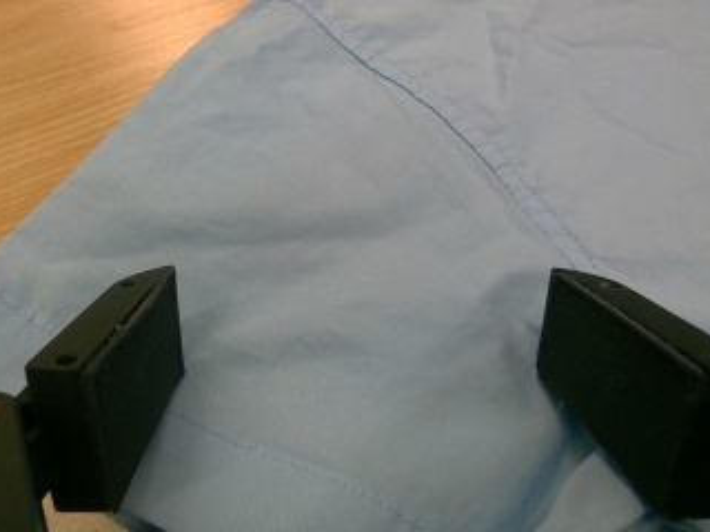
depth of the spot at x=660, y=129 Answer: 14.1 centimetres
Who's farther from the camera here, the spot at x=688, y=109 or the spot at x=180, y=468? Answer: The spot at x=688, y=109
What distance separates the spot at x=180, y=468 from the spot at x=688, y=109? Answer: 16.3 centimetres
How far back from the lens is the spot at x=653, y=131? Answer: 14.1 centimetres
